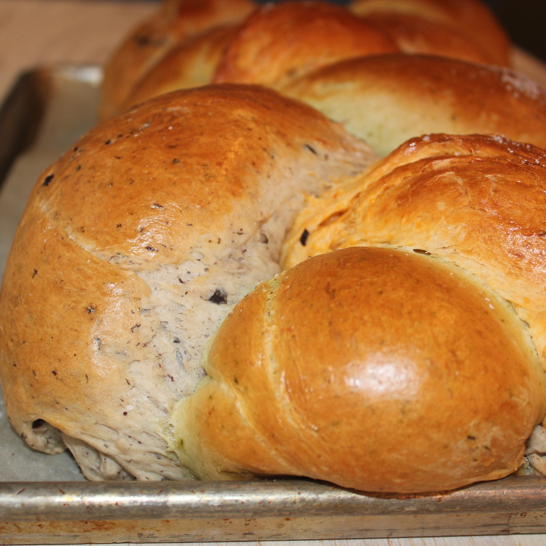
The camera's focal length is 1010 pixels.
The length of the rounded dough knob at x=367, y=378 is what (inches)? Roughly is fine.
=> 4 inches
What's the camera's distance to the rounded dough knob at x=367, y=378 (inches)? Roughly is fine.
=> 11 inches
